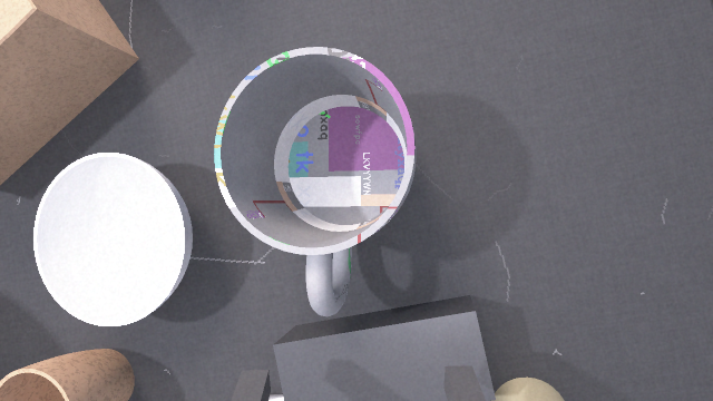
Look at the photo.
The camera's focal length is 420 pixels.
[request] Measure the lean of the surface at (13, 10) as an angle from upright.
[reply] about 90°
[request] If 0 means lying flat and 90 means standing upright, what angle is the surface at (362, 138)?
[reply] about 0°
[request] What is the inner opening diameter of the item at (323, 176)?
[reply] about 6.8 cm
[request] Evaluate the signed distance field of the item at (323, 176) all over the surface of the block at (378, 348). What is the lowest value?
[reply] about 1.0 cm
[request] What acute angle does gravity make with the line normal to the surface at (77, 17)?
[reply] about 90°
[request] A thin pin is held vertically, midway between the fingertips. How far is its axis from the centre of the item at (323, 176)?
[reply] about 8.3 cm
